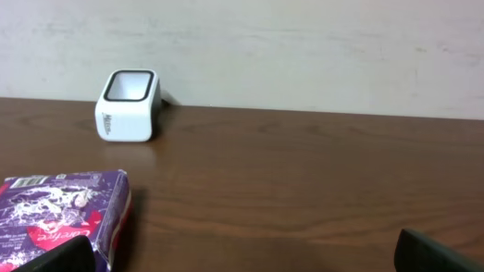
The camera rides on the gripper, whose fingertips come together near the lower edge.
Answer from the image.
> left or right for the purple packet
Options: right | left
left
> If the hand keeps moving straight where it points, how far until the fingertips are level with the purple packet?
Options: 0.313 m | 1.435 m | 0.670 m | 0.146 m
0.146 m
